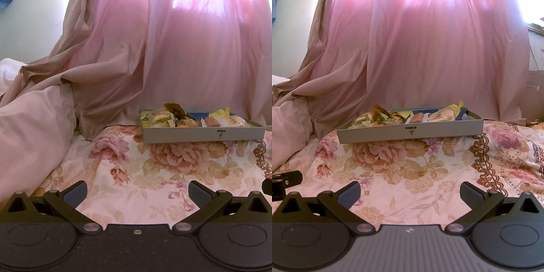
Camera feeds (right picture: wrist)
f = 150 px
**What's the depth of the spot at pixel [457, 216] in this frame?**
214 mm

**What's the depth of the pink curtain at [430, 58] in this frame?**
566 mm

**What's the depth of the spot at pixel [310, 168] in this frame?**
361 mm

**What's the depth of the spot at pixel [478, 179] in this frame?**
299 mm

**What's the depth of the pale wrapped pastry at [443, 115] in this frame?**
358 mm

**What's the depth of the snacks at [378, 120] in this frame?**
414 mm

